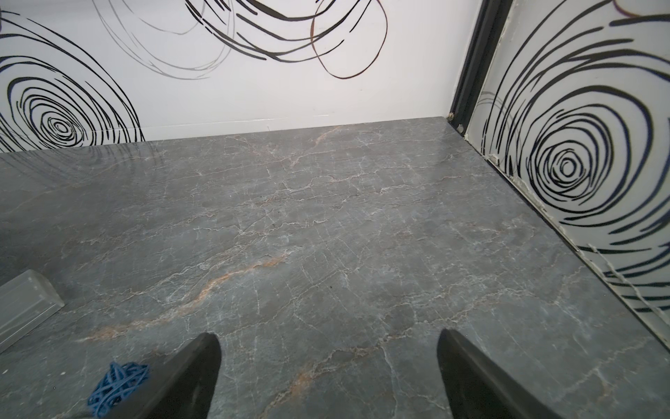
1. Along the viewing direction, how far away is the point at [422, 272]?
A: 338 mm
B: 212 mm
B: 212 mm
2. The point at [125, 116] from the point at [229, 174], distance?
A: 607 mm
B: 287 mm
B: 287 mm
3. what depth is the point at [128, 80] at
A: 92 mm
B: 193 mm
C: 407 mm
C: 407 mm
4. In three-dimensional space, how far apart are the point at [422, 272] and the point at [128, 80]?
A: 316 mm
B: 1585 mm
C: 541 mm
D: 927 mm
C: 541 mm
5. What's the camera depth reading for the point at [550, 321]?
A: 295 mm
B: 177 mm
B: 177 mm
